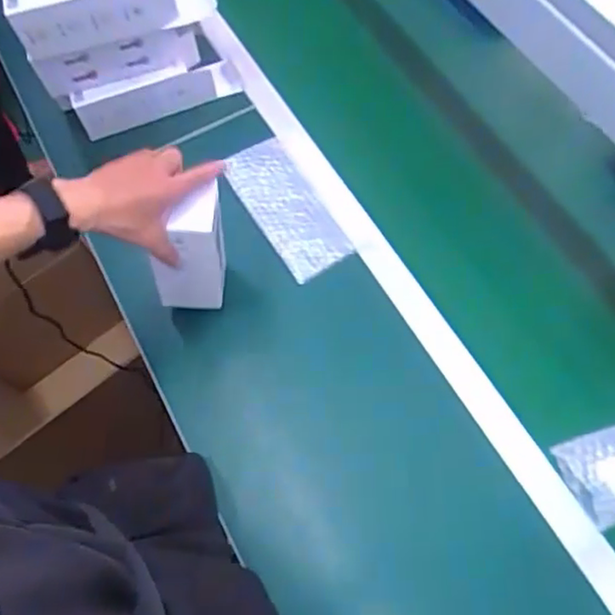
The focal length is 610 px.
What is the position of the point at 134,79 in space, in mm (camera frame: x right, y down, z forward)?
(-236, -312, 839)

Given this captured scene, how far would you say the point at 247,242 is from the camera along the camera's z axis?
0.80 m

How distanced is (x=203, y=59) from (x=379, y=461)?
64.8cm

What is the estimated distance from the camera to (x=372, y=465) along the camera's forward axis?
0.74 m

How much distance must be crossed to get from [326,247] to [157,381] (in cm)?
26.5

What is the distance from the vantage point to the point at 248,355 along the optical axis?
2.451ft

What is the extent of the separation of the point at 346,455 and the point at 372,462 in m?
0.03

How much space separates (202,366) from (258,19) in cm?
110.5

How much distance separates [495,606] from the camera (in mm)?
701

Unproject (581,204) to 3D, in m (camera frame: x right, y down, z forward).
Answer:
(0.426, -0.160, 0.937)

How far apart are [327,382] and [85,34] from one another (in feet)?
1.71

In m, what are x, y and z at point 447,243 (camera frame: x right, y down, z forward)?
(0.194, -0.089, 0.845)

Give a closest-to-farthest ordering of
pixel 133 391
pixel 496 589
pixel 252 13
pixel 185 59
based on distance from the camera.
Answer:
pixel 496 589 < pixel 185 59 < pixel 133 391 < pixel 252 13

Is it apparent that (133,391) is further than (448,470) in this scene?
Yes

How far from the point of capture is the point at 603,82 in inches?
13.51

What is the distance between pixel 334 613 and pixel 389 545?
0.321ft

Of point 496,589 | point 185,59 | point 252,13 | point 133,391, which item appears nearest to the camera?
point 496,589

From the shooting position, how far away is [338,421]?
0.73 metres

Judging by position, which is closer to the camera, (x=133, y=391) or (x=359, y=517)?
(x=359, y=517)

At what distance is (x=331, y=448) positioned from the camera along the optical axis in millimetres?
738

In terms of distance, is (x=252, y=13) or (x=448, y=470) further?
(x=252, y=13)

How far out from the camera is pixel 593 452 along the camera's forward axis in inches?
24.95

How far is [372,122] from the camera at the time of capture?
158.7 centimetres
